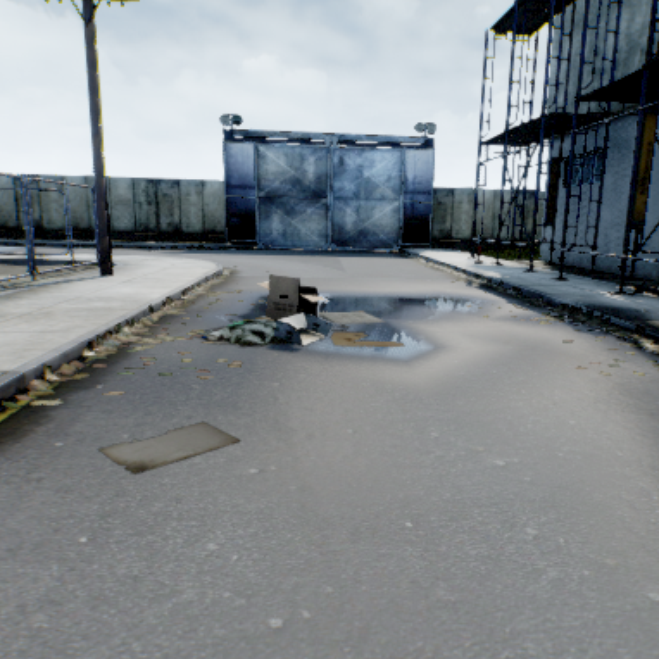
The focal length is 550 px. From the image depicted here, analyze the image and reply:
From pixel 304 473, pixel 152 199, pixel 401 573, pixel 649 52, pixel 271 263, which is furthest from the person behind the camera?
pixel 152 199

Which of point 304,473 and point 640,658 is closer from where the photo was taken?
point 640,658

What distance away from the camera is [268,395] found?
527cm

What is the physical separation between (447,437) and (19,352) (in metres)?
4.55

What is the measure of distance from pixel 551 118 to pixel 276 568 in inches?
686

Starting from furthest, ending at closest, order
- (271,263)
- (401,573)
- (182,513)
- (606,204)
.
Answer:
(271,263), (606,204), (182,513), (401,573)

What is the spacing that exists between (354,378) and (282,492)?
101 inches

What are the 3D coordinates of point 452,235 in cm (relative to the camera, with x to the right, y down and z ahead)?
(728, -550, 3183)

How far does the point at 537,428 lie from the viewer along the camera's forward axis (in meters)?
4.46

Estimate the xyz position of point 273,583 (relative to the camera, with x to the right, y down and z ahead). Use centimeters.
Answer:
(-25, 117, 255)

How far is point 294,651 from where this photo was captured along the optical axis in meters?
2.15

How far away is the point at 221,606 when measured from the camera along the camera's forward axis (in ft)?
7.90

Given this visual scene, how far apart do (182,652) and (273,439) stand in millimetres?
2126

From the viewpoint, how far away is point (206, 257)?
2309cm

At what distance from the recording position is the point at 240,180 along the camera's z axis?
101ft

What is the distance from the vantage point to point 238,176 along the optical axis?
3063cm

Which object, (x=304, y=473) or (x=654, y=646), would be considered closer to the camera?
(x=654, y=646)

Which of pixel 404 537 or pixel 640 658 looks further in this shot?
pixel 404 537

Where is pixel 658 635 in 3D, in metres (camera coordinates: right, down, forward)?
(1.36, 1.26, 2.19)

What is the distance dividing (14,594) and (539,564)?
2.42 m

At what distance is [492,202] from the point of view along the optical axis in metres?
31.5

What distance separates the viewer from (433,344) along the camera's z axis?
7.57m

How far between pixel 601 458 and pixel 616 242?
51.0ft
